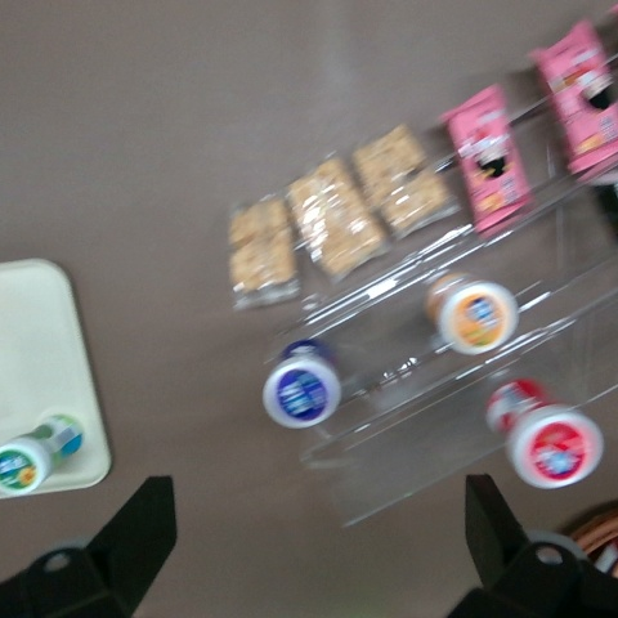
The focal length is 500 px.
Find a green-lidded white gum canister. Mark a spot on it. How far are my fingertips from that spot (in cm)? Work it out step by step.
Where the fingertips would meet: pixel (324, 480), depth ≈ 15.5 cm
Green-lidded white gum canister: pixel (25, 462), depth ≈ 49.3 cm
Ahead = object depth - fingertip depth = 49.3 - 15.5 = 33.8 cm
Right of the fingertips ≈ -32.2 cm
Down from the fingertips ≈ 10.0 cm
Distance = √(ahead² + right² + down²) = √(33.8² + (-32.2)² + 10.0²) = 47.7 cm
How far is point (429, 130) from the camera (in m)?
0.521
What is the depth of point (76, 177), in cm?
52.2
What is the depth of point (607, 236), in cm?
54.4
